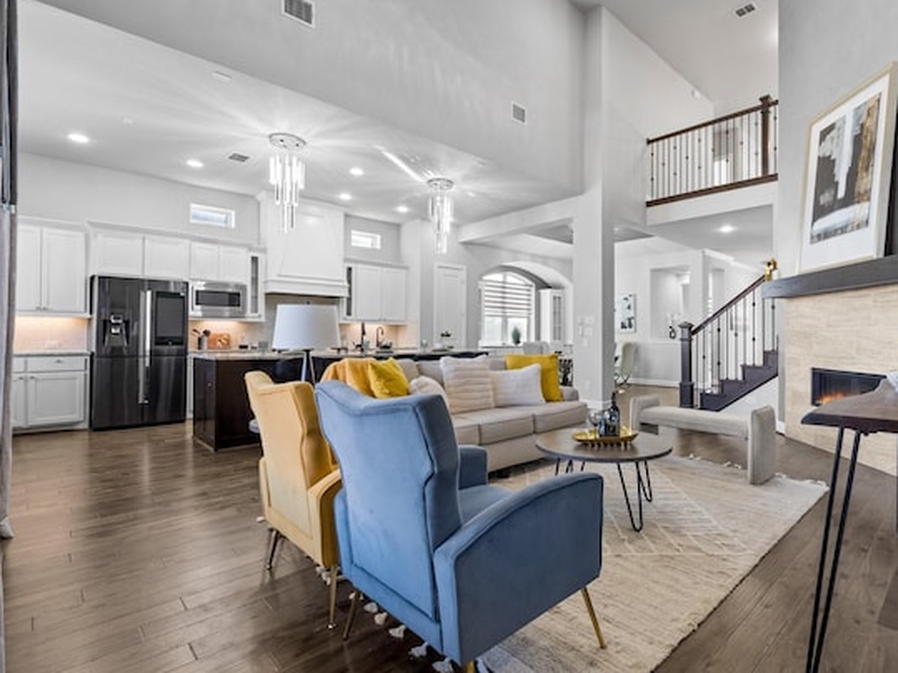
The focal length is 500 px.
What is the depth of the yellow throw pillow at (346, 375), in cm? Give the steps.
Opposite edges: (321, 377), (373, 394)
True size ~ 37.1 cm
Size in pixels = sqrt((373 - 321)**2 + (394 - 377)**2) = 55 px
Distance = focal length * true size / size in pixels = 500 * 37.1 / 55 = 337.3 cm
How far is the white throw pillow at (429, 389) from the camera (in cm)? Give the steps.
Opposite edges: (409, 382), (447, 395)
True size ~ 29.2 cm
Size in pixels = sqrt((447 - 409)**2 + (395 - 382)**2) = 40 px
Distance = focal length * true size / size in pixels = 500 * 29.2 / 40 = 365.0 cm
